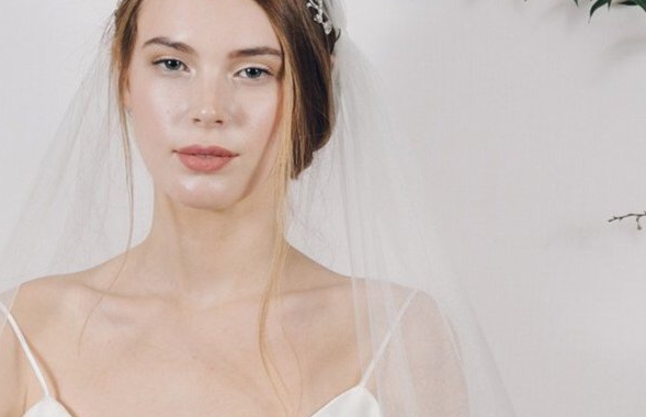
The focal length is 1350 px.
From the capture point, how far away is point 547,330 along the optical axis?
105 inches

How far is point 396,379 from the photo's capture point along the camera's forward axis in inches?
75.0

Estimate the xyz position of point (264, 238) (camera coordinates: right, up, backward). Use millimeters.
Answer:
(-84, -43, -1945)

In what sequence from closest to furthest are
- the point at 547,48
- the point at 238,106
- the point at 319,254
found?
the point at 238,106 < the point at 319,254 < the point at 547,48

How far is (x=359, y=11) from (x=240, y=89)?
2.82 feet

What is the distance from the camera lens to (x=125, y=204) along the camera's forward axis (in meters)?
2.08

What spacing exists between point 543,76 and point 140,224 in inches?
36.5

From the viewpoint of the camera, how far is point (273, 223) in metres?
1.94

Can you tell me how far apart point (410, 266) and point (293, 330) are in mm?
205

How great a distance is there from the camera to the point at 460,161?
2.66 m

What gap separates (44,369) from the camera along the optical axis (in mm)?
1950

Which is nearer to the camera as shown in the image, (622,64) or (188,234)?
(188,234)

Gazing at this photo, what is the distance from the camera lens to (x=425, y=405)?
1924 millimetres

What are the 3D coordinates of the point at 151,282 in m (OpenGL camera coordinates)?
(-0.25, -0.11, -1.99)

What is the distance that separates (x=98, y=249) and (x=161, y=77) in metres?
0.41

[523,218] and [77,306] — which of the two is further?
[523,218]

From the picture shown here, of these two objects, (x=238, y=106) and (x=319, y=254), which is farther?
(x=319, y=254)

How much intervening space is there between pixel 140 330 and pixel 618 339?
110cm

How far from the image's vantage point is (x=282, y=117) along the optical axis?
1.83 meters

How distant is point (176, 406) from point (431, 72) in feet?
3.31

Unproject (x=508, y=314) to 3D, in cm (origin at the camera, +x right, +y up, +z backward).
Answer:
(36, -21, -267)

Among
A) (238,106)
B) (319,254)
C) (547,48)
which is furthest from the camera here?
(547,48)

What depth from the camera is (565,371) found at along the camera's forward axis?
105 inches
